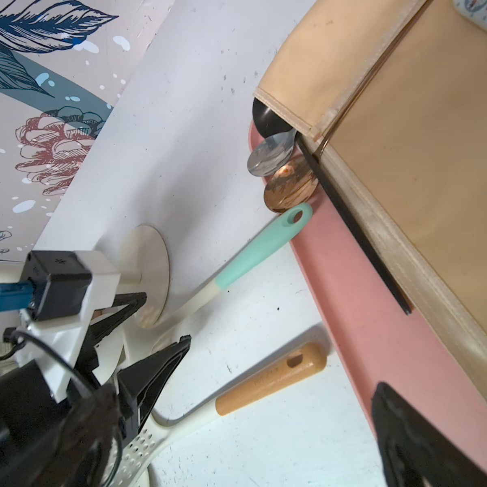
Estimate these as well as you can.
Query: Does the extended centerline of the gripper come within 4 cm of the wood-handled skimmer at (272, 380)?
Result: No.
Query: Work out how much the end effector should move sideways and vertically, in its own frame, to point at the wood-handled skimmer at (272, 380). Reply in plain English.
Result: To line the gripper up with the wood-handled skimmer at (272, 380) in its own frame, it should move 2.4 cm to the right and 10.6 cm down.
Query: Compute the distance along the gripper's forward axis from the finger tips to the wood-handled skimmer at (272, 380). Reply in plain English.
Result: The approach depth from the fingertips to the wood-handled skimmer at (272, 380) is about 9.0 cm.
